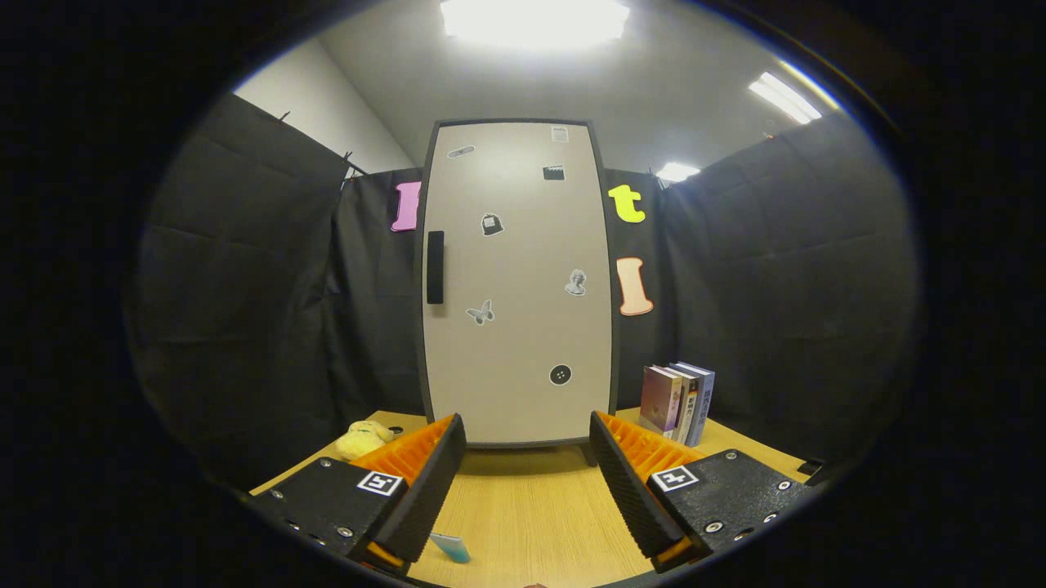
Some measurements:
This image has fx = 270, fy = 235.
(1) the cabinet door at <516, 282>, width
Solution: 34.2 centimeters.
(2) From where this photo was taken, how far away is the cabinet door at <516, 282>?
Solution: 47.0 centimeters.
